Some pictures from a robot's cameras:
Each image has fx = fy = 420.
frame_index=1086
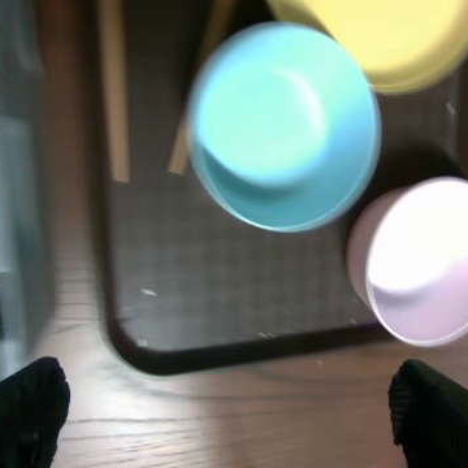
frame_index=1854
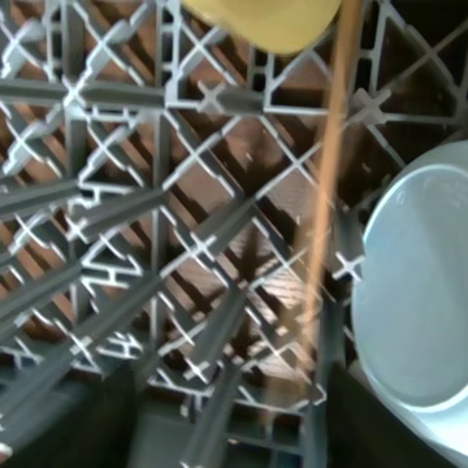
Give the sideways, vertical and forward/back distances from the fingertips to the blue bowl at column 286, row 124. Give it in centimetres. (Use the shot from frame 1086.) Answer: 4.3 centimetres right / 1.2 centimetres up / 22.6 centimetres forward.
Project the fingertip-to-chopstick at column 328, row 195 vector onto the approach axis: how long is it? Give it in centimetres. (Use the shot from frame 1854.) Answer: About 13.2 centimetres.
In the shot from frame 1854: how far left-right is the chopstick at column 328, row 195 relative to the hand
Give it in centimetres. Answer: 5.3 centimetres right.
